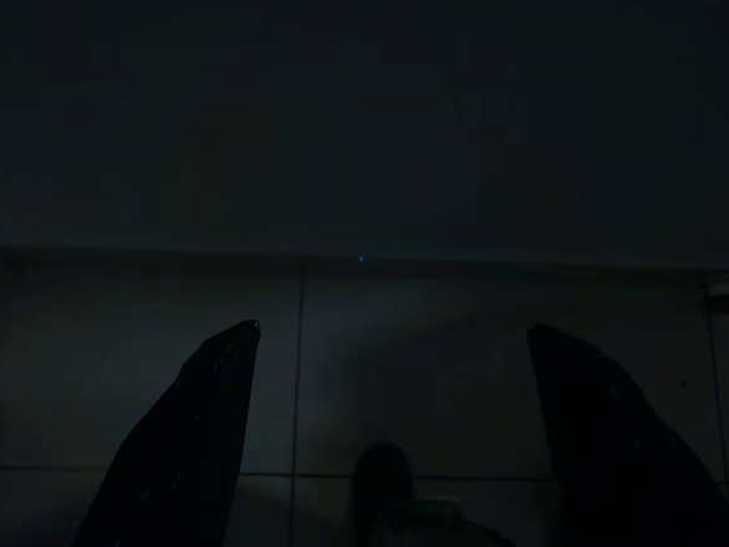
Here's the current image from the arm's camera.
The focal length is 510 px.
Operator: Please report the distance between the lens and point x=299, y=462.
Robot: Approximately 57.8 centimetres.
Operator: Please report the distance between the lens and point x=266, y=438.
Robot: Approximately 58.0 centimetres.
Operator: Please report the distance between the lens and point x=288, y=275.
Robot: Approximately 60.8 centimetres.
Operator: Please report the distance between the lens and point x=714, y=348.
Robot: Approximately 63.0 centimetres.
